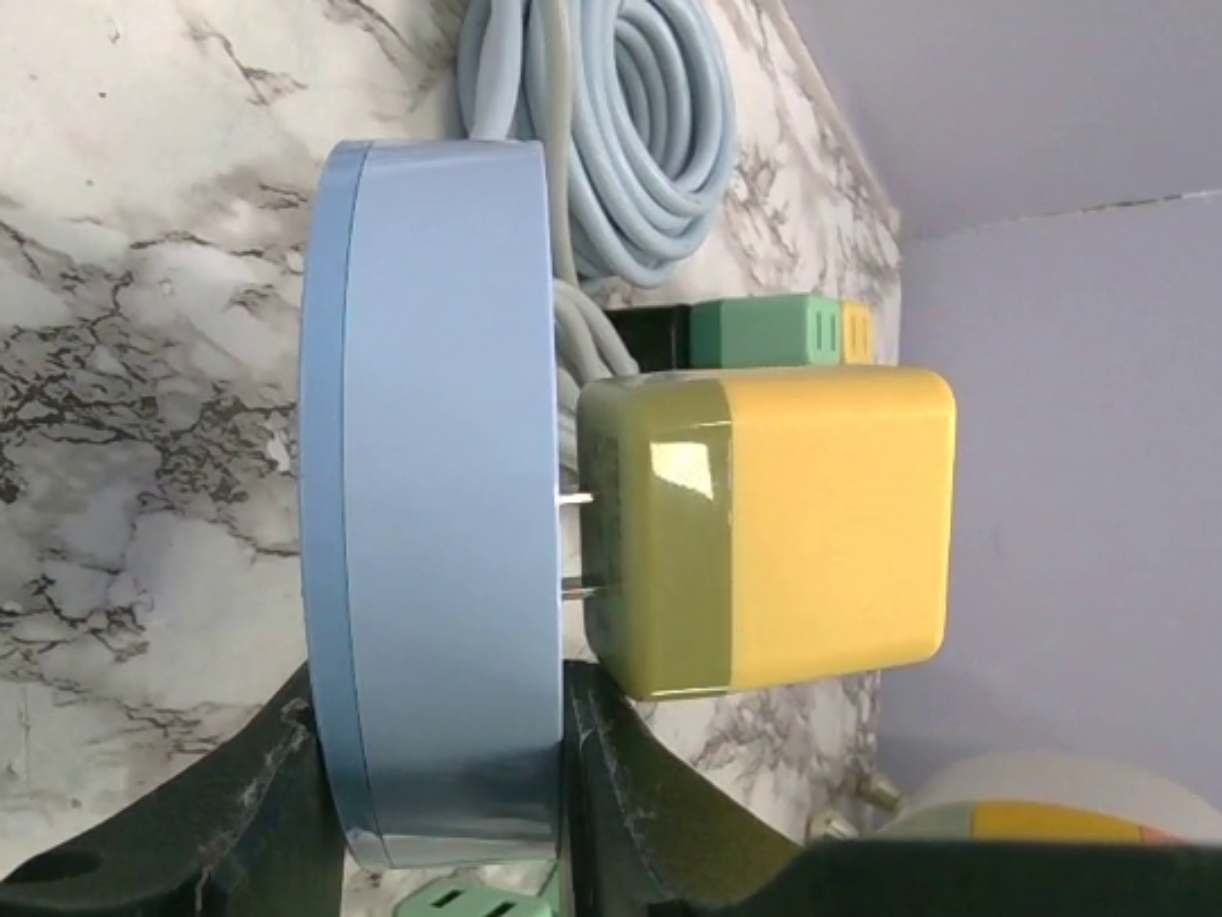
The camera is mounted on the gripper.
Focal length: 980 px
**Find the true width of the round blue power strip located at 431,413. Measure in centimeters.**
I'd estimate 2.7 centimeters.

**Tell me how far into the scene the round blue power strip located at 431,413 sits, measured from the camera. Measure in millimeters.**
Maybe 104 millimeters.

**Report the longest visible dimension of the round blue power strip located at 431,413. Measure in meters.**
Estimated 0.090 meters.

